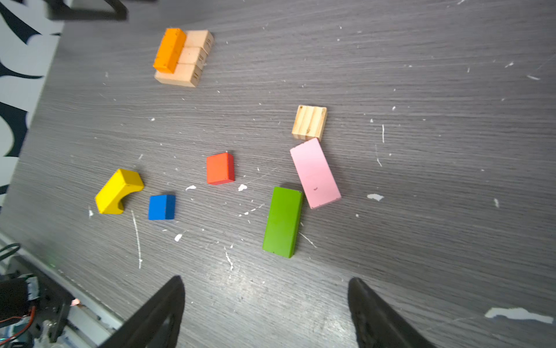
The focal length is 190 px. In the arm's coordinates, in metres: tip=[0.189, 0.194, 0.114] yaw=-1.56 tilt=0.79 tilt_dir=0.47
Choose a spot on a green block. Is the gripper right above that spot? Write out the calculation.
Green block: pixel (281, 235)
Spot straight below the gripper: (308, 253)
Error right in the image ≈ -0.022 m
Error up in the image ≈ 0.017 m
Image right, in the arm's axes = (cos(yaw), sin(yaw)) = (cos(-1.56), sin(-1.56)) = (0.011, -1.000)
Image up, in the arm's axes = (-sin(yaw), cos(yaw)) = (1.000, 0.011)
Move = error right × image right + error up × image up = -0.022 × (0.011, -1.000) + 0.017 × (1.000, 0.011) = (0.017, 0.022) m
Goal = tip + move = (0.189, 0.194) + (0.017, 0.022) = (0.206, 0.216) m
Distance to move = √(0.017² + 0.022²) = 0.028 m
Lined up (within 0.02 m)? 0.028 ≥ 0.02, so no
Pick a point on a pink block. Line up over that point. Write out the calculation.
Pink block: pixel (321, 190)
Spot straight below the gripper: (308, 253)
Error right in the image ≈ 0.018 m
Error up in the image ≈ 0.055 m
Image right, in the arm's axes = (cos(yaw), sin(yaw)) = (cos(-1.56), sin(-1.56)) = (0.011, -1.000)
Image up, in the arm's axes = (-sin(yaw), cos(yaw)) = (1.000, 0.011)
Move = error right × image right + error up × image up = 0.018 × (0.011, -1.000) + 0.055 × (1.000, 0.011) = (0.055, -0.017) m
Goal = tip + move = (0.189, 0.194) + (0.055, -0.017) = (0.244, 0.177) m
Distance to move = √(0.055² + (-0.017)²) = 0.058 m
Lined up before the move (within 0.02 m)? 0.058 ≥ 0.02, so no
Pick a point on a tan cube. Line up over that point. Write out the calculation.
Tan cube: pixel (307, 129)
Spot straight below the gripper: (308, 253)
Error right in the image ≈ 0.008 m
Error up in the image ≈ 0.112 m
Image right, in the arm's axes = (cos(yaw), sin(yaw)) = (cos(-1.56), sin(-1.56)) = (0.011, -1.000)
Image up, in the arm's axes = (-sin(yaw), cos(yaw)) = (1.000, 0.011)
Move = error right × image right + error up × image up = 0.008 × (0.011, -1.000) + 0.112 × (1.000, 0.011) = (0.112, -0.007) m
Goal = tip + move = (0.189, 0.194) + (0.112, -0.007) = (0.301, 0.187) m
Distance to move = √(0.112² + (-0.007)²) = 0.112 m
Lined up before the move (within 0.02 m)? 0.112 ≥ 0.02, so no
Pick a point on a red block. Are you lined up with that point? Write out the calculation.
Red block: pixel (219, 162)
Spot straight below the gripper: (308, 253)
Error right in the image ≈ -0.094 m
Error up in the image ≈ 0.091 m
Image right, in the arm's axes = (cos(yaw), sin(yaw)) = (cos(-1.56), sin(-1.56)) = (0.011, -1.000)
Image up, in the arm's axes = (-sin(yaw), cos(yaw)) = (1.000, 0.011)
Move = error right × image right + error up × image up = -0.094 × (0.011, -1.000) + 0.091 × (1.000, 0.011) = (0.090, 0.095) m
Goal = tip + move = (0.189, 0.194) + (0.090, 0.095) = (0.279, 0.289) m
Distance to move = √(0.090² + 0.095²) = 0.131 m
Lined up (within 0.02 m)? 0.131 ≥ 0.02, so no
